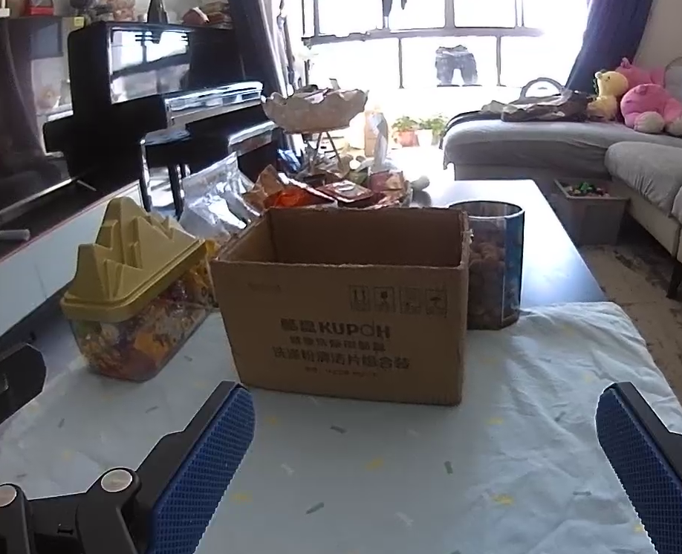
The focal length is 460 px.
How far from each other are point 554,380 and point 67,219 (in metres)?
1.581

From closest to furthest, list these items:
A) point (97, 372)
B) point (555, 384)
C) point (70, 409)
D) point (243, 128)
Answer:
point (555, 384), point (70, 409), point (97, 372), point (243, 128)

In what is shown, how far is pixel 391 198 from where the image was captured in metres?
0.751

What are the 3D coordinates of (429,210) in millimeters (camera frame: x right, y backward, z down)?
(94, -485, -72)

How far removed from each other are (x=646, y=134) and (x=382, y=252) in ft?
6.632

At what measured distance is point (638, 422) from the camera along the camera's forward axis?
8.2 centimetres

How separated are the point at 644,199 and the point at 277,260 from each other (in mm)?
1436

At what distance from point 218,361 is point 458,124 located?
1.922m

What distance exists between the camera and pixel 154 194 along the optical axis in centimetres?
220.0

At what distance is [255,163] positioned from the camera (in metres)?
2.571

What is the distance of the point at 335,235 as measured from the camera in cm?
52.8

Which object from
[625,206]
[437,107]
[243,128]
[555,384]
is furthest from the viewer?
[437,107]

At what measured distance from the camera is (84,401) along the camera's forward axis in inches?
18.41

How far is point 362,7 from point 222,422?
4.501m

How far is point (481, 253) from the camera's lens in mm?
502

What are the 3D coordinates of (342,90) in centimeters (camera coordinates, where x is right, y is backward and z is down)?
(-0.6, -71.0, -30.3)

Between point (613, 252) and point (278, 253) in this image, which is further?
point (613, 252)

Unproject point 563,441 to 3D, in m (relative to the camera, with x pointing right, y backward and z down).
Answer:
(0.189, -0.351, 0.149)

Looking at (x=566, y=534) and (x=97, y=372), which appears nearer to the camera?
(x=566, y=534)

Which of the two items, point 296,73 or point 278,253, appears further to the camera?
point 296,73

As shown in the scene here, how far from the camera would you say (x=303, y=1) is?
154.00 inches

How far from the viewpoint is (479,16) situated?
3.596 metres

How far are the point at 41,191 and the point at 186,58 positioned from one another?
3.949 ft
